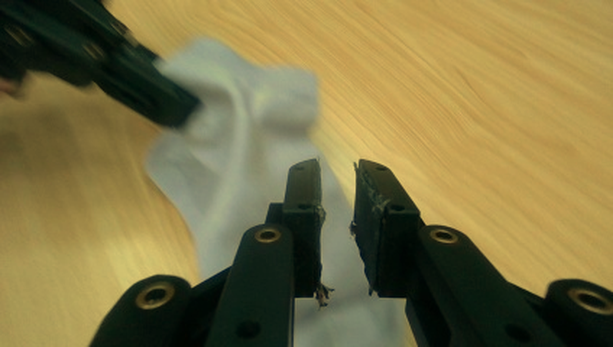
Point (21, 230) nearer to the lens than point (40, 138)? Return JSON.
{"result": true}
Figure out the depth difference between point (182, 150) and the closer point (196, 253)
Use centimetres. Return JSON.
{"result_cm": 2.6}
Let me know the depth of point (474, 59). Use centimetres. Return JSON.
{"result_cm": 25.2}
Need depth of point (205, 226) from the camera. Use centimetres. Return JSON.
{"result_cm": 17.1}
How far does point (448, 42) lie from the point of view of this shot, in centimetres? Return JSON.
{"result_cm": 26.4}
